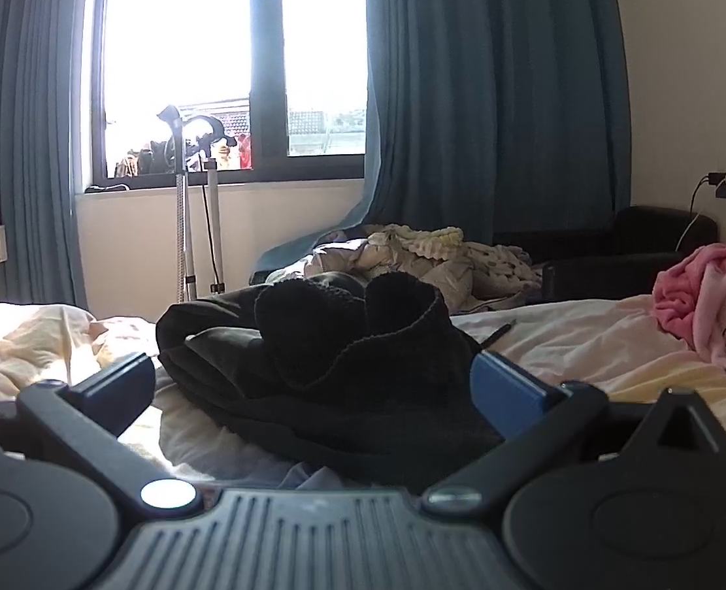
Operator: Estimate how far from the lens the surface at <237, 427> is. (Unit: feet) Reply in plain English.
Robot: Judging by eye, the surface at <237, 427> is 1.6 feet from the camera.
Operator: i need the depth for the surface at <263, 142>
(Unit: feet) Reply in plain English.
Robot: Judging by eye, the surface at <263, 142> is 6.4 feet from the camera.
Operator: Seen from the camera, which is farther off, the surface at <375, 446> or the surface at <375, 197>? Reply in plain English.
Robot: Seen from the camera, of the surface at <375, 446> and the surface at <375, 197> the further one is the surface at <375, 197>.
Operator: I'd like the distance from the camera to the surface at <3, 287>. (Unit: feet) Reply in plain English.
Robot: The camera is separated from the surface at <3, 287> by 5.7 feet.
Operator: Distance of the surface at <131, 293> from camera < 8 feet? True or false?
Robot: true
